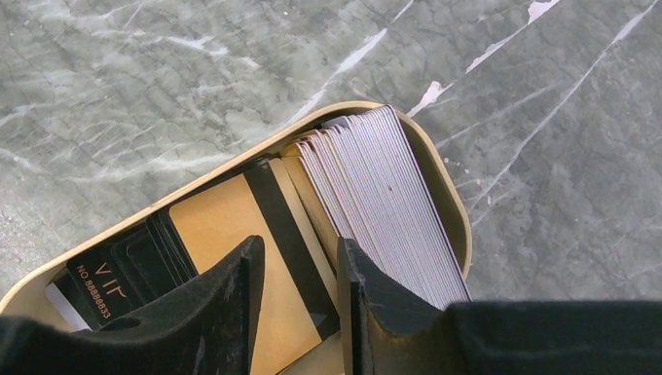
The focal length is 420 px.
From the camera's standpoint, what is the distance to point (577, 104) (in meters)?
0.239

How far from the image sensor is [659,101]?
0.250 metres

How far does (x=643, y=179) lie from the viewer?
0.830ft

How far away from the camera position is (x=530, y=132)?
234mm

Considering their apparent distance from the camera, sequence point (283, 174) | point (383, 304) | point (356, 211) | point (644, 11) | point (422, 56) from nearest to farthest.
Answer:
point (383, 304) → point (356, 211) → point (283, 174) → point (422, 56) → point (644, 11)

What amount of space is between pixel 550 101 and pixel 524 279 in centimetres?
9.9

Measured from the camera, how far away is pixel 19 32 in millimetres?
176

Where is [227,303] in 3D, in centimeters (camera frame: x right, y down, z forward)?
(-2.4, 2.7, 9.7)

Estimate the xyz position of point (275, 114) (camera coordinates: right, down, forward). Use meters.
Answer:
(-0.027, -0.035, 0.203)

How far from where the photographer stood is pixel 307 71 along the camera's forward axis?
0.204 meters

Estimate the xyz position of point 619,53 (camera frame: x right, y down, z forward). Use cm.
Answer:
(16.2, -7.5, 24.1)

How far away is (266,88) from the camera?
0.658ft

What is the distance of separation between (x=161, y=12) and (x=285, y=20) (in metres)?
0.056

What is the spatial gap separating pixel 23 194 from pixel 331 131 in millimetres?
142

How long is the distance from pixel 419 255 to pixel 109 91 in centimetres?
15.1

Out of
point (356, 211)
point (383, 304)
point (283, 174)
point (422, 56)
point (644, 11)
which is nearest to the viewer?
point (383, 304)

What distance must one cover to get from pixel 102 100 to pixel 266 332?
127mm

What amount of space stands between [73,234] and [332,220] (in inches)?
4.85

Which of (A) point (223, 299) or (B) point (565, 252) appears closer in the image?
(A) point (223, 299)

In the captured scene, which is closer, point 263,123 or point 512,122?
point 263,123

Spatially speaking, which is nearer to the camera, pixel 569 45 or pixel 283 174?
pixel 283 174

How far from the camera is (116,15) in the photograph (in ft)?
0.602

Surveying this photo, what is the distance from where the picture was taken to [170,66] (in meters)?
0.190
